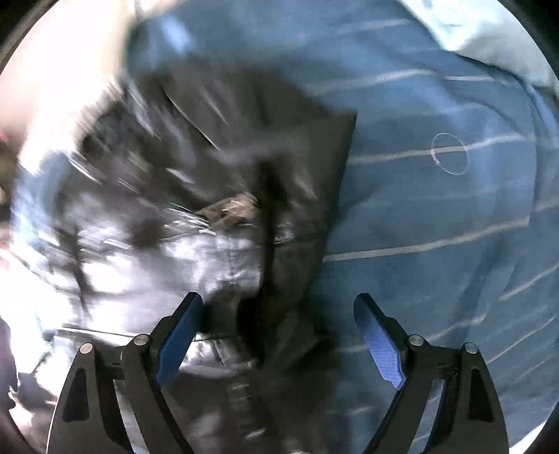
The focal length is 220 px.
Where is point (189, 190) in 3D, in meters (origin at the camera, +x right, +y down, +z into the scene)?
(-0.044, -0.023, 0.109)

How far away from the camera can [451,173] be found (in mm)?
86

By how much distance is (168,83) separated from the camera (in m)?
0.114

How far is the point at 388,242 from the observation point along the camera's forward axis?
98 mm

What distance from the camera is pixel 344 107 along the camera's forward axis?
0.326 feet

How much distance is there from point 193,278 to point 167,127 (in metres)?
0.092

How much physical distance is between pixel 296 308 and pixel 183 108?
133 millimetres

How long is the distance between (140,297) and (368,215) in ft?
0.455

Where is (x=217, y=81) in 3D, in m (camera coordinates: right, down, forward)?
(-0.035, -0.095, 0.109)

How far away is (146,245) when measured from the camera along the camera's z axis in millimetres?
113

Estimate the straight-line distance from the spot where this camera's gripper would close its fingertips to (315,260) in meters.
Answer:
0.041

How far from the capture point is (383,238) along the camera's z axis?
9.8 centimetres

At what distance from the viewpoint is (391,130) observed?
93 mm

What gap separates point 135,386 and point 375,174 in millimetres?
130

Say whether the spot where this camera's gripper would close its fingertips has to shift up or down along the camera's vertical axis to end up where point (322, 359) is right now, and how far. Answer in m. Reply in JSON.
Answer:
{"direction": "down", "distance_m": 0.034}

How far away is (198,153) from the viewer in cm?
10.9

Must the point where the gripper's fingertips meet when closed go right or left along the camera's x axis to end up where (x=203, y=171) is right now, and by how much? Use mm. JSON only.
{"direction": "left", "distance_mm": 38}

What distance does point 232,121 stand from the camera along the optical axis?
107 millimetres

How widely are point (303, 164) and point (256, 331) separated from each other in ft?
0.280

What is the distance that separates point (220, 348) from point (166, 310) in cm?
3.9

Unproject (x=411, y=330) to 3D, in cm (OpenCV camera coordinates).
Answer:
(7.6, 5.3, 9.6)

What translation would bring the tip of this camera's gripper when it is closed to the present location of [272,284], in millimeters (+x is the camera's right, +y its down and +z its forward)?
(-2, -13, -25)
